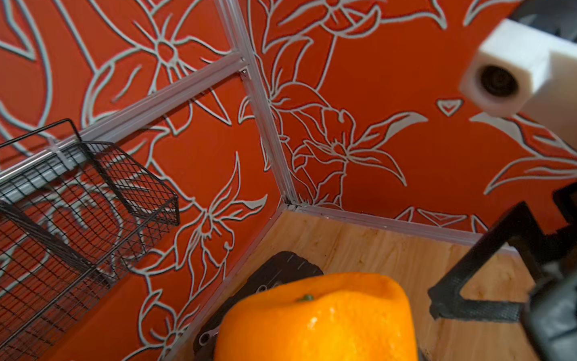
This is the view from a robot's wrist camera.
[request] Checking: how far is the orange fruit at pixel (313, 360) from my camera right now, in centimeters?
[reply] 6.4
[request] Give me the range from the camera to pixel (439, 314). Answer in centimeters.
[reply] 14.5
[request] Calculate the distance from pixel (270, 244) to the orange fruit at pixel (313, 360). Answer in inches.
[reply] 25.9
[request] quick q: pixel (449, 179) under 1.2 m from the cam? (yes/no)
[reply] Yes
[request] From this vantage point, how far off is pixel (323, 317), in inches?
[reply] 2.8
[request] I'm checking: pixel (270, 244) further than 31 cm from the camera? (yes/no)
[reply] Yes
